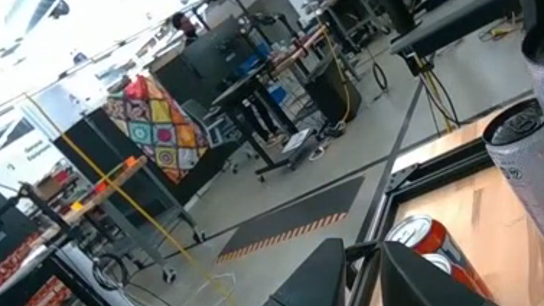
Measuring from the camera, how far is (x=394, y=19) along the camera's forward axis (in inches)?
44.99

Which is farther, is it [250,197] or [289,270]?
[250,197]

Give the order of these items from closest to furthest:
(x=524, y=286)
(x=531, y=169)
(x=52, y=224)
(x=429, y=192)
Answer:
(x=531, y=169) → (x=524, y=286) → (x=429, y=192) → (x=52, y=224)

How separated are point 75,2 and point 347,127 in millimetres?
3113

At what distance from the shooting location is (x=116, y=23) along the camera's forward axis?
17.543 feet

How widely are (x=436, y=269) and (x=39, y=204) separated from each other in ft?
11.273

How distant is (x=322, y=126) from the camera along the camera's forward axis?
15.475ft

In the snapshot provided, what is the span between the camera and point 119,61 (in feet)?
17.850

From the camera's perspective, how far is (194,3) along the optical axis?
214.24 inches

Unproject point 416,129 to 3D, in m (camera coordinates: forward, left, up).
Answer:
(3.271, -1.038, 0.170)

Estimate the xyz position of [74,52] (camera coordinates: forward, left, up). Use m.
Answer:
(5.205, 2.059, 1.048)

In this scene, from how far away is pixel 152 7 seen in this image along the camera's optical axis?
212.52 inches

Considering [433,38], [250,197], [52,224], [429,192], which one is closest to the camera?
[429,192]

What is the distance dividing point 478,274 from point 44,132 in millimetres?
5201

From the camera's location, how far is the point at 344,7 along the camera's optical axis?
17.481 feet

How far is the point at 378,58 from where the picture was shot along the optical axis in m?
5.304

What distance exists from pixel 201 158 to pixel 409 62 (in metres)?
4.813

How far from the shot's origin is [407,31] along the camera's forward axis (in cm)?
113.7

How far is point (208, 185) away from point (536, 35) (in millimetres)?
5818

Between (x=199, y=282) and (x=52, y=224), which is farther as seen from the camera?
(x=199, y=282)

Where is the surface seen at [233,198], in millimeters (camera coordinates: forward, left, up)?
(4931, 389, -479)

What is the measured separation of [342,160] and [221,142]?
244.7 centimetres
